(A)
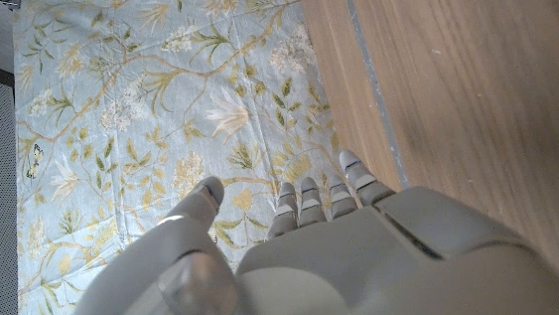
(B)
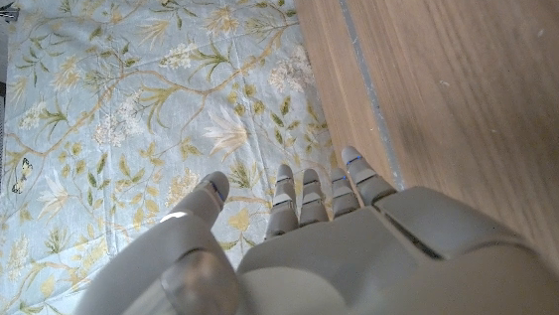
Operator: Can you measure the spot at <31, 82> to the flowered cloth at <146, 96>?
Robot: ~0.389 meters
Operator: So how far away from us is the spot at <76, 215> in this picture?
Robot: ~0.483 meters
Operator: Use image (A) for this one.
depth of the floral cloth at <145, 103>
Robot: ~0.534 meters
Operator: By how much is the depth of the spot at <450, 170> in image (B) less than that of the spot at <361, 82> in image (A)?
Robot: 0.135 meters
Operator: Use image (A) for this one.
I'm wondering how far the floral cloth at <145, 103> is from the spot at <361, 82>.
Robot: ~0.490 meters
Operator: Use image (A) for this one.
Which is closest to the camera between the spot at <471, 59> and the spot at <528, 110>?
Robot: the spot at <528, 110>
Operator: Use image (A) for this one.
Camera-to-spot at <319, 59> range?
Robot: ~0.504 meters
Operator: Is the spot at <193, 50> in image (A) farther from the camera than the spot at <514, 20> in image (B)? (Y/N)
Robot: Y
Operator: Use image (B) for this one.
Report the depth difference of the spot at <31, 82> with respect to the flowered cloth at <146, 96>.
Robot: ~0.087 meters
